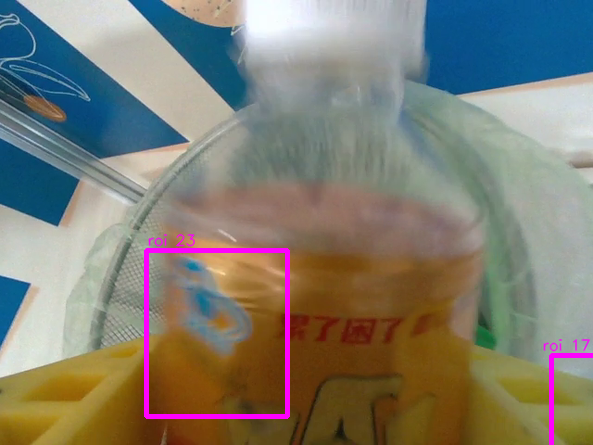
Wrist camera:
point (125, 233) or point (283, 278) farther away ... point (125, 233)
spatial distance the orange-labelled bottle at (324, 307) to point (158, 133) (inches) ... 22
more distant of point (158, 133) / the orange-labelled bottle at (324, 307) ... point (158, 133)
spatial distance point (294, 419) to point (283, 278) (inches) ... 1
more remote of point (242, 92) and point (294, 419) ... point (242, 92)
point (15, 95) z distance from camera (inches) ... 21
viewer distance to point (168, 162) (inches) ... 25
